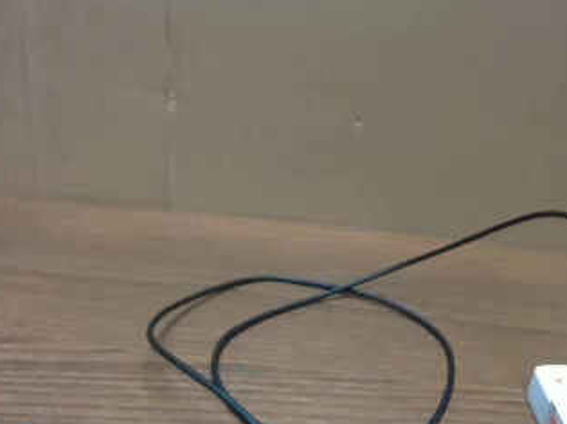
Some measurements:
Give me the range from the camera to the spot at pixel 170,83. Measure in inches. It's about 23.7 inches away.
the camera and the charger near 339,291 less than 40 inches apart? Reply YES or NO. YES.
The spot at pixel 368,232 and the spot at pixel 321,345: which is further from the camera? That would be the spot at pixel 368,232.
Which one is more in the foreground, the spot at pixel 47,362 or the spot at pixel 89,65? Pretty sure it's the spot at pixel 47,362.
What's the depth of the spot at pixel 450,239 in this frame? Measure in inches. The depth is 24.2 inches.
